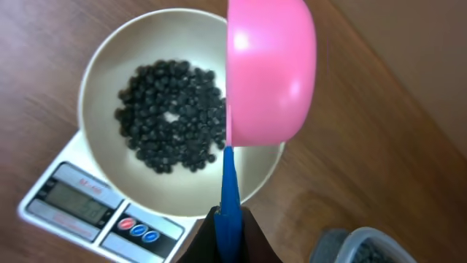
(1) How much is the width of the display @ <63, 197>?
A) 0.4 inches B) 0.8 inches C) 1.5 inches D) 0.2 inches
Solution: B
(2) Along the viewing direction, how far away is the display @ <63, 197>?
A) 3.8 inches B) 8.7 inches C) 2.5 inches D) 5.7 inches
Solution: B
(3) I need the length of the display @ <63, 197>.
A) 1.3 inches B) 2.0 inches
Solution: B
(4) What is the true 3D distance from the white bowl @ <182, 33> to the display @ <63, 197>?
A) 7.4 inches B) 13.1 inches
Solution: A
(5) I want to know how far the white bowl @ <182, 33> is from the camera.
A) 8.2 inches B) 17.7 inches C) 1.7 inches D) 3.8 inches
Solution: A
